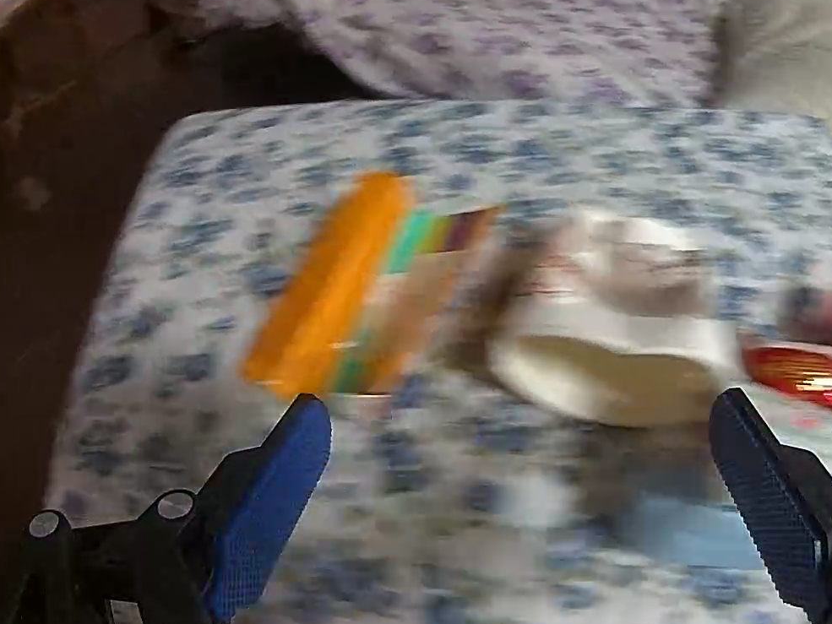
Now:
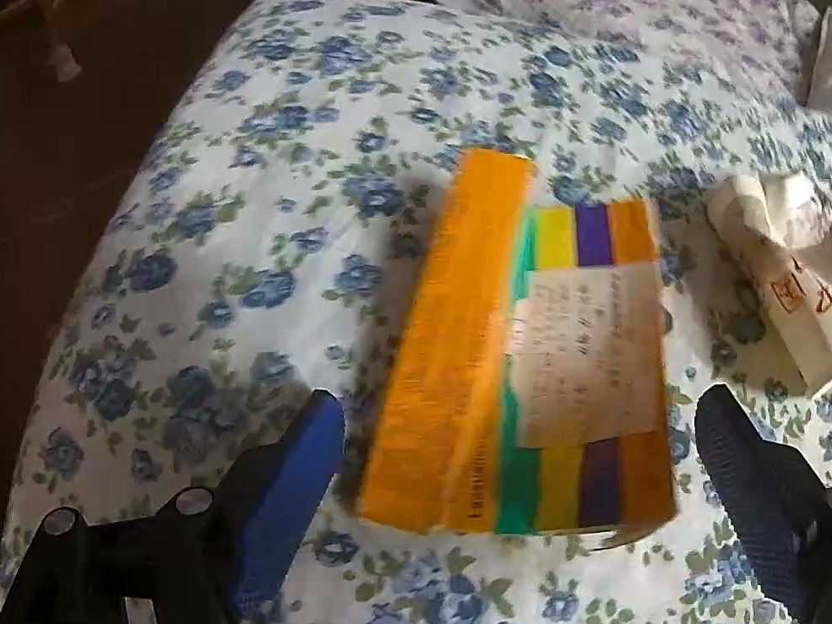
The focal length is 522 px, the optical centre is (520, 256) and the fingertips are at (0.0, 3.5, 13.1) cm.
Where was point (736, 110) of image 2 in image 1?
[588, 131]
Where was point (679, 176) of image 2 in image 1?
[519, 209]
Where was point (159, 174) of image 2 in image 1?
[113, 295]
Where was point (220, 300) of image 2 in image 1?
[169, 380]
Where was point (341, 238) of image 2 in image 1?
[246, 320]
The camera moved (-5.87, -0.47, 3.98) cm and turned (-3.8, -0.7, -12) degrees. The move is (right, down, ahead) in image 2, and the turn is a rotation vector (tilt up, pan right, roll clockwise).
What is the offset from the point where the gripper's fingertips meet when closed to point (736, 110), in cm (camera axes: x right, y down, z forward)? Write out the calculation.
In image 1: (588, 131)
Lens distortion: too large to triangulate
Depth ≈ 26.4 cm
Right of the camera ≈ 12.0 cm
Down from the camera ≈ -8.1 cm
From the fingertips = (right, down, depth) − fingertips = (12.0, -8.1, 26.4) − (0.0, 3.5, 13.1) = (12.0, -11.6, 13.3) cm
Would closing now pinch that exact spot? no
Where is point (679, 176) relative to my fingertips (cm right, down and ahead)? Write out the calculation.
In image 1: (519, 209)
Lens distortion: small
Corrected for the turn = (519, 209) rotated by (3.8, 0.7, 12) degrees = (539, 176)
Shift in x = 539 − 679 = -140 px
Pixels from centre = 539 − 520 = 19 px
Depth = (focal length × move right − pixels from centre × move ahead) ÷ shift = (522 × (-5.87) − 19 × 3.98) ÷ (-140) = (-3064.14 − 75.62) ÷ (-140) = -3139.76 ÷ (-140) = 22.4 cm
Right of the camera ≈ 7.1 cm
Down from the camera ≈ -3.6 cm
From the fingertips = (right, down, depth) − fingertips = (7.1, -3.6, 22.4) − (0.0, 3.5, 13.1) = (7.1, -7.1, 9.3) cm
Would closing now pinch that exact spot? no
